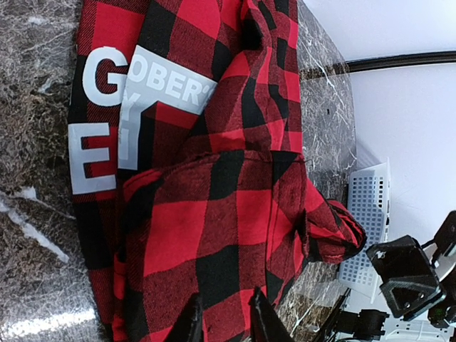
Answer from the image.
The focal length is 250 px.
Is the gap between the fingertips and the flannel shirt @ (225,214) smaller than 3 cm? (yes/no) No
